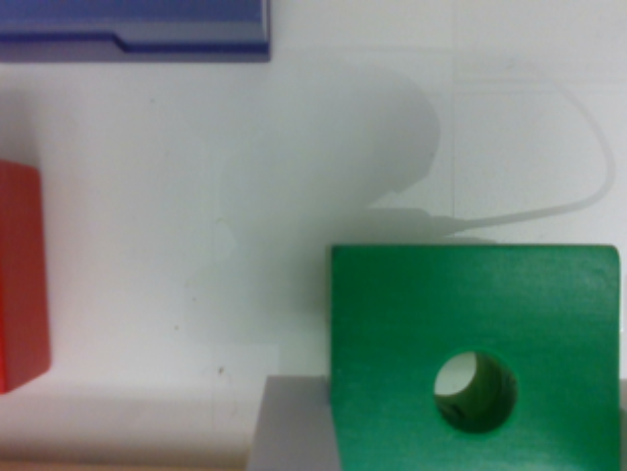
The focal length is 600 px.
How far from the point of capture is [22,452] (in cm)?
18.0

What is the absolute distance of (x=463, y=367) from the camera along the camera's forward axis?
0.173 m

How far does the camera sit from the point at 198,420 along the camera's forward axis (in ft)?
0.592

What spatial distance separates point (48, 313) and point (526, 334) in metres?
0.135

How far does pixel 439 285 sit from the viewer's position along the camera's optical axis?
0.369 feet

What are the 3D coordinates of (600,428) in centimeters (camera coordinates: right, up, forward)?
(5.3, -3.6, 11.3)

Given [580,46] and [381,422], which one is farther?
[580,46]

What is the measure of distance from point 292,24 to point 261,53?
1.5 cm

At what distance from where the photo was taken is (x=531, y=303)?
113 millimetres

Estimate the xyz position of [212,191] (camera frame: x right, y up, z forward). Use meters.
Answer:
(-0.030, 0.013, 0.178)

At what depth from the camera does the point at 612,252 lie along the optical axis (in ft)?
0.370

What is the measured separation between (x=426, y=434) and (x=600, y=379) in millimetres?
34

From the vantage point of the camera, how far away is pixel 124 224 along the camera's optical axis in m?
0.178

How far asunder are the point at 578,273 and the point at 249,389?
0.104m

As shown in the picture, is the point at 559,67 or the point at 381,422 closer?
the point at 381,422

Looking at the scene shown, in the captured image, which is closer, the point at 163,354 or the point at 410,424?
the point at 410,424

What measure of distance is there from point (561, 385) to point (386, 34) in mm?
110

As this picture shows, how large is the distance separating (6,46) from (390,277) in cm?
12.4

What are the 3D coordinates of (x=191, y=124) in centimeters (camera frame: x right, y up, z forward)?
(-3.6, 3.2, 17.7)

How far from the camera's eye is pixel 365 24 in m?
0.176

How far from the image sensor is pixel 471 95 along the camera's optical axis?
0.582 feet
